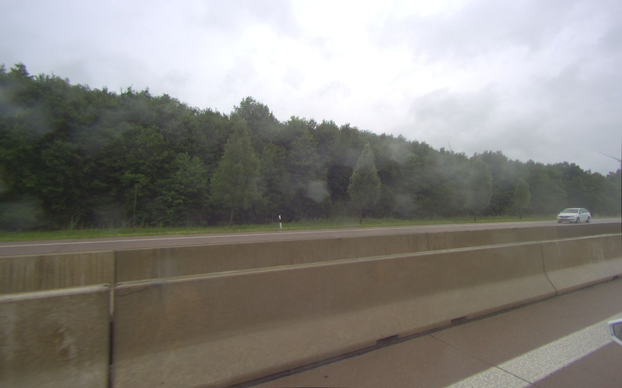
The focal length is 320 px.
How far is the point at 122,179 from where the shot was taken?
3469 cm

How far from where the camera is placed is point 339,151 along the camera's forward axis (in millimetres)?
52950

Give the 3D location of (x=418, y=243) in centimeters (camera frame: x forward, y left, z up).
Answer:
(703, -230, -100)

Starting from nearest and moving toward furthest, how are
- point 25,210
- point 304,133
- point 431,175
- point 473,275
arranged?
point 473,275, point 25,210, point 304,133, point 431,175

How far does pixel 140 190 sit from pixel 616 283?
3862 cm

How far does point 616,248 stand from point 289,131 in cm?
4769

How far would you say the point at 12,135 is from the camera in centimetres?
2932

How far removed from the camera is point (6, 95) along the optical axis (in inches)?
1295

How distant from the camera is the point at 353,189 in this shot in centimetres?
3989

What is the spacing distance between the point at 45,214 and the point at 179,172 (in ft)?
58.6

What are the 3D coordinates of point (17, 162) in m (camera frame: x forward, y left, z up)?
(31.54, 29.28, 3.25)

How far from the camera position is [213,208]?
39949mm

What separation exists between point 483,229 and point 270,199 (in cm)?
3585

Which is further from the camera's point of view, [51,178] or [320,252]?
[51,178]

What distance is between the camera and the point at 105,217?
36.0m

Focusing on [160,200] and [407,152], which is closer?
[160,200]

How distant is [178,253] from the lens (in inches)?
180

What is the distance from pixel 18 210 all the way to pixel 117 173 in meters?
8.78

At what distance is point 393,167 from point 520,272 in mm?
51597

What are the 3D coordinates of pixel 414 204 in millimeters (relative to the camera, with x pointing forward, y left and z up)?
(56326, -17796, -1344)

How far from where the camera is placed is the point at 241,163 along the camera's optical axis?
103 ft

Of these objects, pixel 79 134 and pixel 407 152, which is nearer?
pixel 79 134

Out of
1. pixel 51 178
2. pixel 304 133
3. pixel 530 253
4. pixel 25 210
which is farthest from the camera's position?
pixel 304 133
